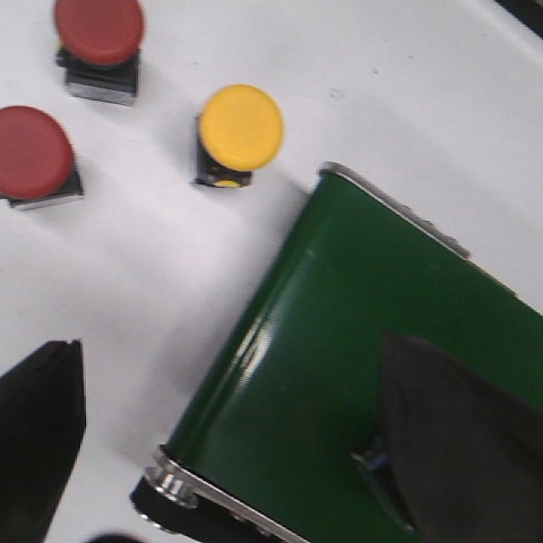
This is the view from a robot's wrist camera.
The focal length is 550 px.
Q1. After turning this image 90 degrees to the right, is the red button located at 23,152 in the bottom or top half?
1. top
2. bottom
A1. 1. top

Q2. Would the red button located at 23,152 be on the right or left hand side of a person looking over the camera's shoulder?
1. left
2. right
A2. 1. left

